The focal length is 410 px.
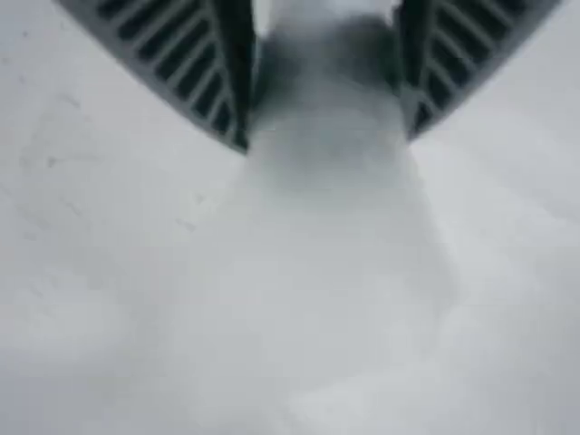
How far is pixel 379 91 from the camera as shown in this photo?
0.122 meters

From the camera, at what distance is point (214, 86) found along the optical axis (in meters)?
0.114

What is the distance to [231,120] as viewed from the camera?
127 millimetres

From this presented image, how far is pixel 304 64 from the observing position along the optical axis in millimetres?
125

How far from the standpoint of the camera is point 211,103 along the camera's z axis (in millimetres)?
118

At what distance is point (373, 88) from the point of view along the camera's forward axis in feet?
0.400

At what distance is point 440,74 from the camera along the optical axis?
10.3 cm

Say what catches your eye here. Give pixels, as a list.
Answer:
- pale sleeve (331, 236)
